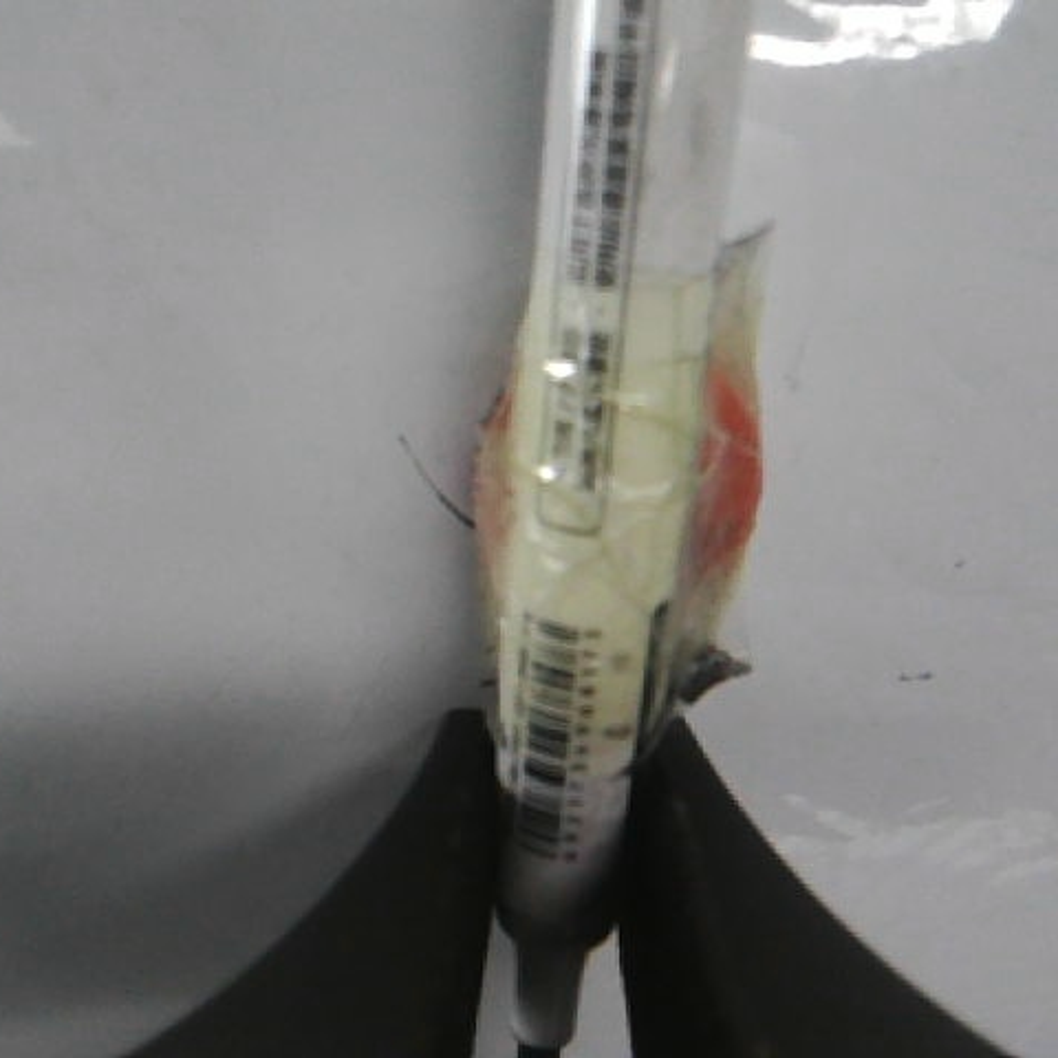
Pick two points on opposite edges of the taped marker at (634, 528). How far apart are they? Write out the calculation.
Physical size ≈ 2.9 cm
Edge pixels: (474, 524), (751, 531)
Size in pixels = √((751 - 474)² + (531 - 524)²) = 277 px
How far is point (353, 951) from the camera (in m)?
0.07
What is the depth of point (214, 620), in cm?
12.1
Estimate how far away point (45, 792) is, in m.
0.13
